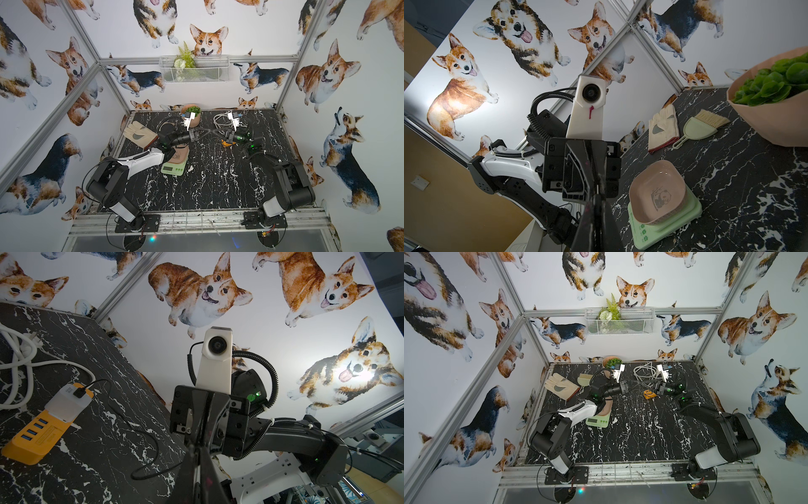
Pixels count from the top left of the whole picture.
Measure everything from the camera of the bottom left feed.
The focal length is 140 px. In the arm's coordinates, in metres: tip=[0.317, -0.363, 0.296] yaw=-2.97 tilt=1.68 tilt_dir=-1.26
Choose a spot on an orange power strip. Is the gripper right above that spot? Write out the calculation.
Orange power strip: pixel (39, 433)
Spot straight below the gripper: (197, 454)
Gap right in the image: about -0.103 m
Gap up in the image: about 0.119 m
Image right, in the arm's axes = (cos(yaw), sin(yaw)) = (cos(-2.97), sin(-2.97)) = (-0.985, -0.171)
Image up, in the arm's axes = (-sin(yaw), cos(yaw)) = (0.171, -0.985)
Move = gap right * image right + gap up * image up = -0.103 * (-0.985, -0.171) + 0.119 * (0.171, -0.985) = (0.122, -0.100) m
New position = tip + move = (0.317, -0.363) + (0.122, -0.100) = (0.439, -0.463) m
Length of the move = sqrt(0.122^2 + (-0.100)^2) = 0.158 m
Lined up (within 0.02 m)? 0.158 >= 0.02, so no
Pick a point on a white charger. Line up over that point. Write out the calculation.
White charger: pixel (67, 402)
Spot straight below the gripper: (197, 454)
Gap right in the image: about -0.114 m
Gap up in the image: about 0.153 m
Image right, in the arm's axes = (cos(yaw), sin(yaw)) = (cos(-2.97), sin(-2.97)) = (-0.985, -0.171)
Image up, in the arm's axes = (-sin(yaw), cos(yaw)) = (0.171, -0.985)
Move = gap right * image right + gap up * image up = -0.114 * (-0.985, -0.171) + 0.153 * (0.171, -0.985) = (0.138, -0.131) m
New position = tip + move = (0.317, -0.363) + (0.138, -0.131) = (0.455, -0.494) m
Length of the move = sqrt(0.138^2 + (-0.131)^2) = 0.190 m
Lined up before the move (within 0.02 m)? 0.190 >= 0.02, so no
